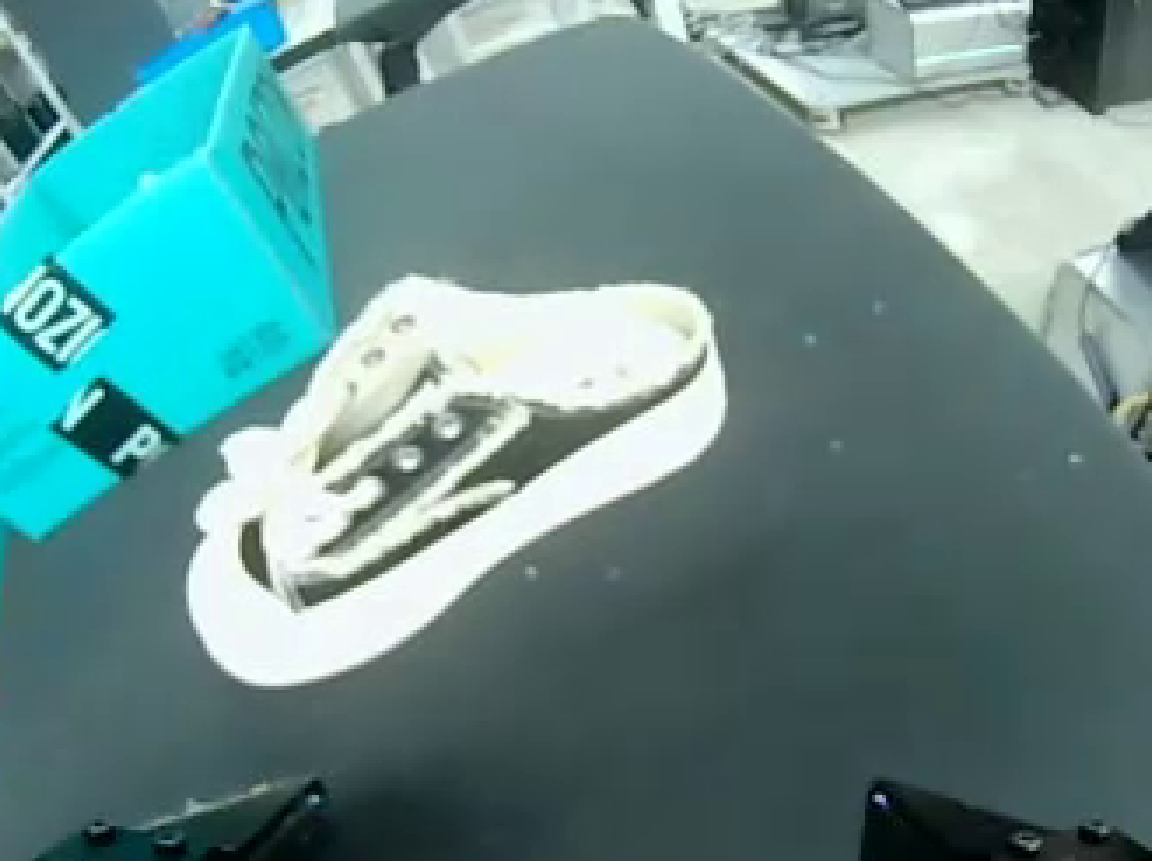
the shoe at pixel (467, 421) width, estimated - 117 mm
